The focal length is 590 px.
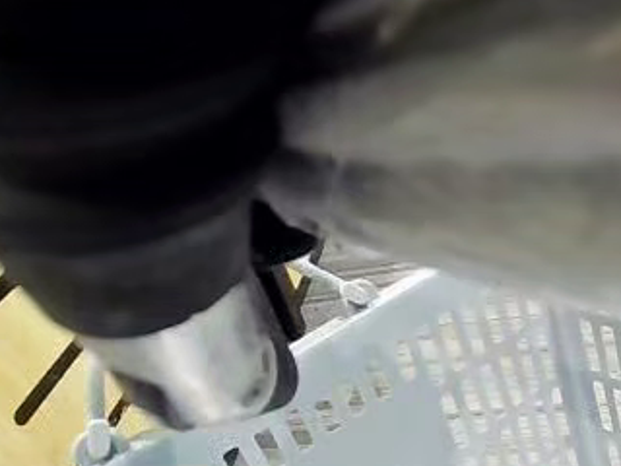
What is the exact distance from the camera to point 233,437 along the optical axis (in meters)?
0.216

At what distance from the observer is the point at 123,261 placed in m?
0.076

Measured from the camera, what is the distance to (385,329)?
242mm

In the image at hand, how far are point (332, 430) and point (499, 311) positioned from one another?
0.095 metres

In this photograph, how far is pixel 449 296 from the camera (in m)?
0.250

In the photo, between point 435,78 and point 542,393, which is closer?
point 435,78

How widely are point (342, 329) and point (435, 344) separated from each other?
0.155 feet

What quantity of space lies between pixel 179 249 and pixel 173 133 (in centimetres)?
1.7

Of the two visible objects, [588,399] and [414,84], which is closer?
[414,84]

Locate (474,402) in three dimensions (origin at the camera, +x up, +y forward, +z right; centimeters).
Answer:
(-8.0, 26.8, 7.8)

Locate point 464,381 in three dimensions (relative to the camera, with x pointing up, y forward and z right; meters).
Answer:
(-0.069, 0.264, 0.072)

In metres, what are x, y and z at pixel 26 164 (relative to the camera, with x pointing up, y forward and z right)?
(0.007, 0.065, -0.029)

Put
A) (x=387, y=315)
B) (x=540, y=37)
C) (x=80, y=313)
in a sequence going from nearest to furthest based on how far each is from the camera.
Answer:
(x=540, y=37), (x=80, y=313), (x=387, y=315)

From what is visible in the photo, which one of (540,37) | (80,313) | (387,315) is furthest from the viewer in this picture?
(387,315)

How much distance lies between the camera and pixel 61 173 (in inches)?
2.61

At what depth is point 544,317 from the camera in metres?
0.278

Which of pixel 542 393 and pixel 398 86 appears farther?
pixel 542 393

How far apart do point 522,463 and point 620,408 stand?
5.7 centimetres

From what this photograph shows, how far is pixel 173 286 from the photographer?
3.21 inches

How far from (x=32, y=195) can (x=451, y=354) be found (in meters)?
0.220

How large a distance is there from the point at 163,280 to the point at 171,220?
1.1 cm

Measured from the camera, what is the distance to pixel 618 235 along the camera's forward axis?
0.193 feet

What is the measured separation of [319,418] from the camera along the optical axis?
233 millimetres
